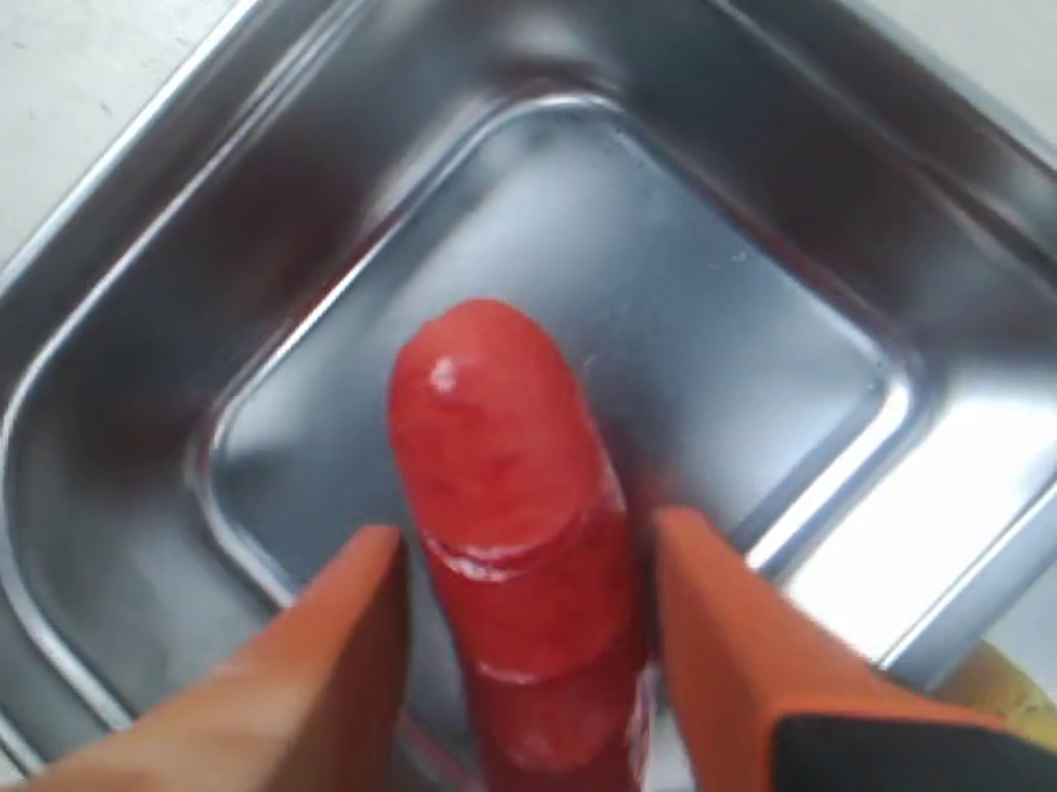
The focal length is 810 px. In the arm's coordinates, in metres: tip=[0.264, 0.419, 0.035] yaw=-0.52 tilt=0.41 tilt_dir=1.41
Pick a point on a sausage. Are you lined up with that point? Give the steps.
Sausage: at (504, 480)
Where the gripper would land: (537, 590)
Gap right in the image ≈ -0.002 m
Gap up in the image ≈ 0.019 m
Image right, in the arm's axes = (cos(yaw), sin(yaw)) = (cos(-0.52), sin(-0.52)) = (0.868, -0.497)
Image up, in the arm's axes = (-sin(yaw), cos(yaw)) = (0.497, 0.868)
Move = gap right * image right + gap up * image up = -0.002 * (0.868, -0.497) + 0.019 * (0.497, 0.868) = (0.008, 0.017) m
New position = tip + move = (0.264, 0.419) + (0.008, 0.017) = (0.272, 0.436) m
Distance to move = sqrt(0.008^2 + 0.017^2) = 0.019 m
Lined up (within 0.02 m)? 0.019 < 0.02, so yes
